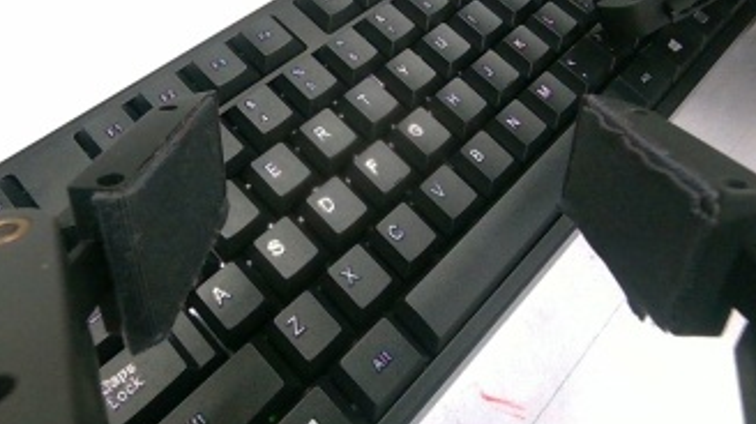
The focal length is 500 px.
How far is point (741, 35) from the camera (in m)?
0.213
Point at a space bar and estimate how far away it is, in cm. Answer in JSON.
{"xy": [441, 303], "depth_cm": 13.6}
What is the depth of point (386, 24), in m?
0.176
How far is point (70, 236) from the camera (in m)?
0.075
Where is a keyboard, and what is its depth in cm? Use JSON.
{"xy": [399, 79], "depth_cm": 16.7}
